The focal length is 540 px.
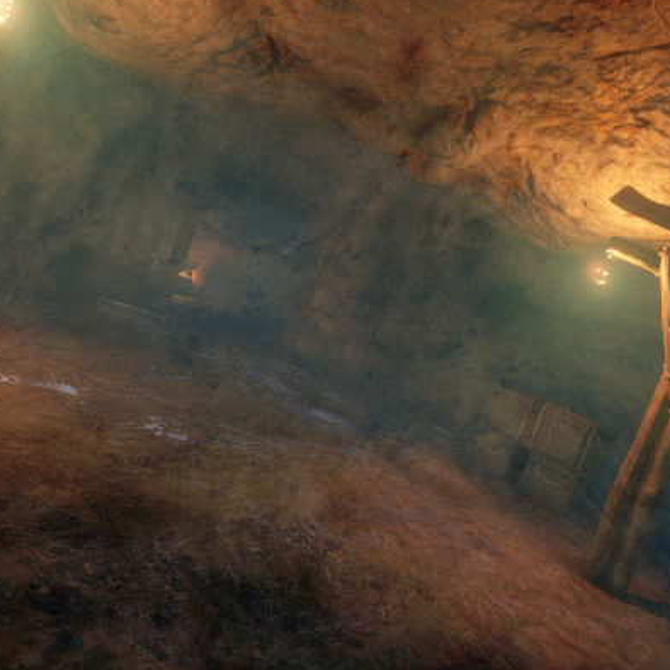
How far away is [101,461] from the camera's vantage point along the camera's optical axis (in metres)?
5.16

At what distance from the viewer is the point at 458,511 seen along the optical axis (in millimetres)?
7667

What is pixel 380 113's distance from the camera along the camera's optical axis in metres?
7.78

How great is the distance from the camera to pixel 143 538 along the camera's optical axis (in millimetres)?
4289

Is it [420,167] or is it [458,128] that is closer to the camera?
[458,128]

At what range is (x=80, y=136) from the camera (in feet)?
41.1

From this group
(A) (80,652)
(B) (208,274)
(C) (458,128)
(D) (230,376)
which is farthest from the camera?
(B) (208,274)

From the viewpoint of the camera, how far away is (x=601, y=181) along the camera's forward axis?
670cm

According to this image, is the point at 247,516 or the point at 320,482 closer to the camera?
the point at 247,516

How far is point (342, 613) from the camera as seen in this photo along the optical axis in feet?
14.1

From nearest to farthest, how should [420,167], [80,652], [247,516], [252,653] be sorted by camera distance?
[80,652] → [252,653] → [247,516] → [420,167]

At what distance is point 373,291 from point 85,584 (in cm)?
1264

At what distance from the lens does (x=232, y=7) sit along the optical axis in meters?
6.97

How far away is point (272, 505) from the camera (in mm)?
5556

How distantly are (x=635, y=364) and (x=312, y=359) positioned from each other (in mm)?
8076

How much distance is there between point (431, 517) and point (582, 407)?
29.6ft

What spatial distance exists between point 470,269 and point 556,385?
391 centimetres

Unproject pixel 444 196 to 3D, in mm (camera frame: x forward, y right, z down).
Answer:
(11851, 2440, -3080)

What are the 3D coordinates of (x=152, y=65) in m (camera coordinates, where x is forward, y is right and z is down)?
(8.37, -2.81, -4.17)

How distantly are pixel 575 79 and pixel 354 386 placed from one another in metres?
9.94

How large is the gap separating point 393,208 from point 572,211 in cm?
689

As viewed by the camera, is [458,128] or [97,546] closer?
[97,546]

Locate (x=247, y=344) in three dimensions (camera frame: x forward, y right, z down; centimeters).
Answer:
(1540, -243, 24)
